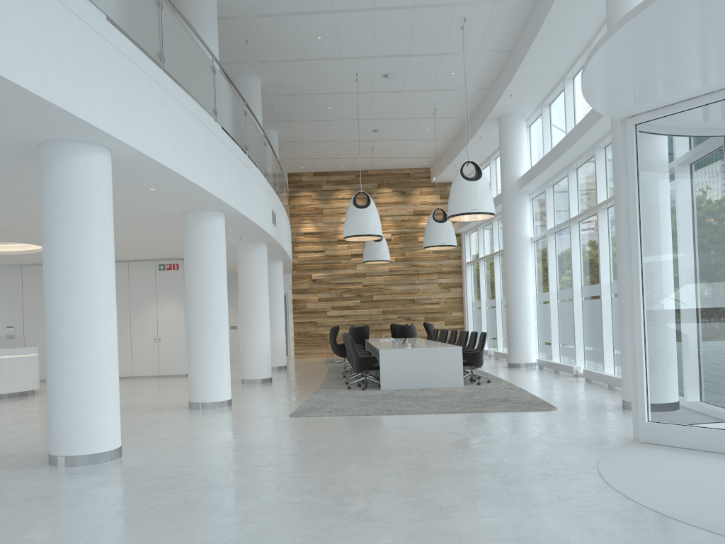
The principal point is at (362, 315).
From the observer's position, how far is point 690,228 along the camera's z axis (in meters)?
5.63

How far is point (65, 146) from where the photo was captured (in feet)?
19.6

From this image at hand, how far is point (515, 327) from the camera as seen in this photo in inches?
598

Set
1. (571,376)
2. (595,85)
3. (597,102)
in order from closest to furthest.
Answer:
(595,85) → (597,102) → (571,376)

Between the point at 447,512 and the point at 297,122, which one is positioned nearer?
the point at 447,512

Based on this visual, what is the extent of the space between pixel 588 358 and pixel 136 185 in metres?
9.06

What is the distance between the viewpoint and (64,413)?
594 centimetres

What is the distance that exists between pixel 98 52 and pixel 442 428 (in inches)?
205

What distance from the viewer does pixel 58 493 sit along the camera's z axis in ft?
16.3

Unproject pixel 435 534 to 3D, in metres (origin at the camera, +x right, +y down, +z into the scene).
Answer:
(0.43, 1.29, 3.69)

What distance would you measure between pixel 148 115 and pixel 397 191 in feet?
54.2

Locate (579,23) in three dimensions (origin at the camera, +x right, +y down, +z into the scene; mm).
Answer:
(3669, -4931, 10615)

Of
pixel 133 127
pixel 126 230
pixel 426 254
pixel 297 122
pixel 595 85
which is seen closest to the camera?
pixel 595 85

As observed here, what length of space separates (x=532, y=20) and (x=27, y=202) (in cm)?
891

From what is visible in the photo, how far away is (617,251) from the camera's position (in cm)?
822

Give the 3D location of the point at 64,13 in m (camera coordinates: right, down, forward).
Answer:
(-2.47, -2.50, 5.20)

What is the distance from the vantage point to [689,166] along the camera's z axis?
5626 mm

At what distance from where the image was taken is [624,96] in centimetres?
544

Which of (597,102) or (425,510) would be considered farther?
(597,102)

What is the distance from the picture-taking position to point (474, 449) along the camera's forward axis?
6017 mm

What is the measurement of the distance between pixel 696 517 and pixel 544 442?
2434mm

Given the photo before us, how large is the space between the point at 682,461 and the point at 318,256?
59.7 feet
